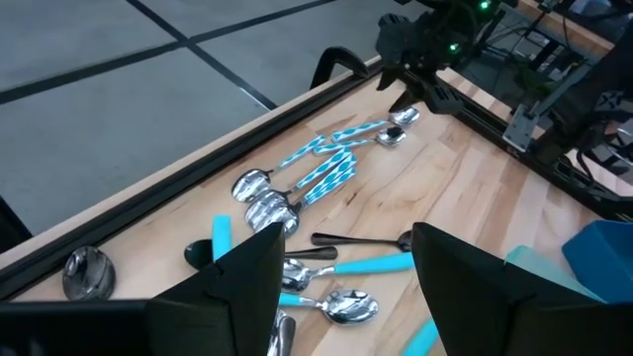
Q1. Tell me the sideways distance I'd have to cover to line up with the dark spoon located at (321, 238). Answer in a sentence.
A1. The left-right offset of the dark spoon located at (321, 238) with respect to the end effector is 0.008m to the left.

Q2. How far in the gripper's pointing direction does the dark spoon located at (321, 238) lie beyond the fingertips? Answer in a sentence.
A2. The fingertips would draw level with the dark spoon located at (321, 238) after a forward move of 0.249m.

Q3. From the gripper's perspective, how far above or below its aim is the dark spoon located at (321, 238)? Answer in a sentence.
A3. In the tool frame, the up-or-down offset from the tool line to the dark spoon located at (321, 238) is 0.145m down.

